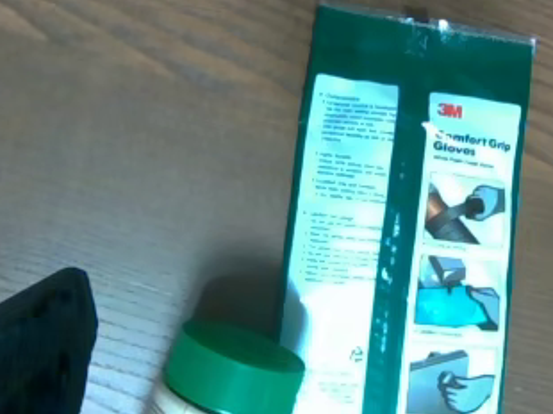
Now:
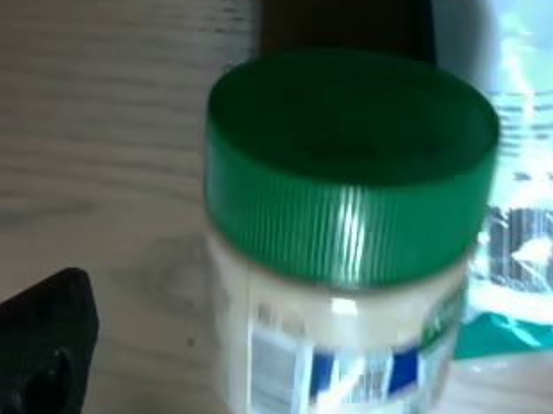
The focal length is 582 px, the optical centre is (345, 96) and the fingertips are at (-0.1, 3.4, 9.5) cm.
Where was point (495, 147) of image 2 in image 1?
[302, 373]
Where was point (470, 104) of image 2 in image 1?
[293, 357]
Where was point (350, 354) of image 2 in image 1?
out of view
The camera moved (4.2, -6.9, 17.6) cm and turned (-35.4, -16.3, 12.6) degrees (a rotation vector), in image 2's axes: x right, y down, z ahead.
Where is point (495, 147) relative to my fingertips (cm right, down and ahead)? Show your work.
In image 1: (302, 373)
Lens distortion: small
Without the rotation = (302, 373) rotated by (35.4, 16.3, -12.6) degrees = (489, -20)
Shift in y = -20 − 147 = -167 px
Pixels from centre = -20 − 96 = -116 px
Depth = (focal length × move down − pixels from centre × move ahead) ÷ shift = (582 × (-6.9) − (-116) × 17.6) ÷ (-167) = (-4015.8 − (-2041.6)) ÷ (-167) = -1974.2 ÷ (-167) = 11.8 cm
Right of the camera = (x − centre x) × depth ÷ focal length = (495 − 345) × 11.8 ÷ 582 = 3.0 cm
Down from the camera = (y − centre y) × depth ÷ focal length = (147 − 96) × 11.8 ÷ 582 = 1.0 cm
Offset = (right, down, depth) − fingertips = (3.0, 1.0, 11.8) − (-0.1, 3.4, 9.5) = (3.1, -2.4, 2.3) cm
Between the fingers? no
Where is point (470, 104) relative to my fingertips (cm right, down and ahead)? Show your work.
In image 1: (293, 357)
Lens distortion: small
Without the rotation = (293, 357) rotated by (35.4, 16.3, -12.6) degrees = (478, -32)
Shift in y = -32 − 104 = -136 px
Pixels from centre = -32 − 96 = -128 px
Depth = (focal length × move down − pixels from centre × move ahead) ÷ shift = (582 × (-6.9) − (-128) × 17.6) ÷ (-136) = (-4015.8 − (-2252.8)) ÷ (-136) = -1763 ÷ (-136) = 13.0 cm
Right of the camera = (x − centre x) × depth ÷ focal length = (470 − 345) × 13.0 ÷ 582 = 2.8 cm
Down from the camera = (y − centre y) × depth ÷ focal length = (104 − 96) × 13.0 ÷ 582 = 0.2 cm
Offset = (right, down, depth) − fingertips = (2.8, 0.2, 13.0) − (-0.1, 3.4, 9.5) = (2.9, -3.2, 3.5) cm
Between the fingers? no
